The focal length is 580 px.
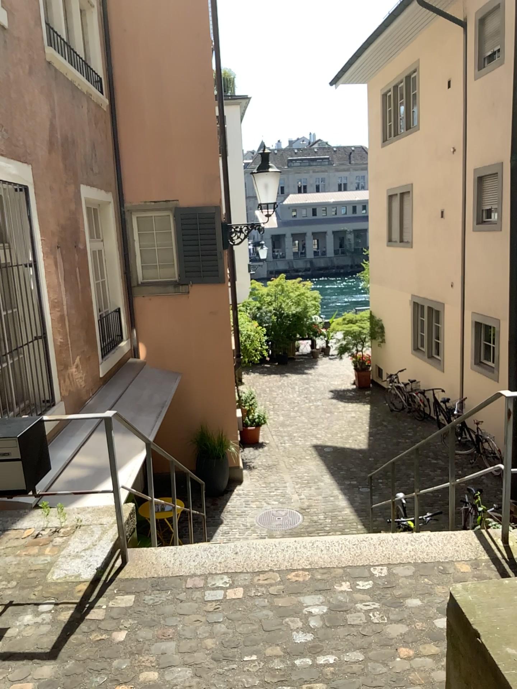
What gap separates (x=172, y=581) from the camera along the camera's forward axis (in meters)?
3.06

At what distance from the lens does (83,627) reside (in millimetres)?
2727

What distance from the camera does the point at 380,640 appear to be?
2.54m

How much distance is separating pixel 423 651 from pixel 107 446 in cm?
186

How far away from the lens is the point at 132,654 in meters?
2.57

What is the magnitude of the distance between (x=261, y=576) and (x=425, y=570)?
0.87m

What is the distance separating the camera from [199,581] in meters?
3.05

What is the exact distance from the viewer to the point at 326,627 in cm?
266

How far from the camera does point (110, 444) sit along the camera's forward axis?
10.5 ft

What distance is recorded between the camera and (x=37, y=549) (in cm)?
347

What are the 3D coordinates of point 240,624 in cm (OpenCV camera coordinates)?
(-9, 133, 271)

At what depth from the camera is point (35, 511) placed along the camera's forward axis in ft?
13.1

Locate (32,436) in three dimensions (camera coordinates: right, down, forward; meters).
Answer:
(-1.17, 0.48, 2.96)

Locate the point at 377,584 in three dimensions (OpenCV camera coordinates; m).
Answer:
(0.60, 1.24, 2.96)
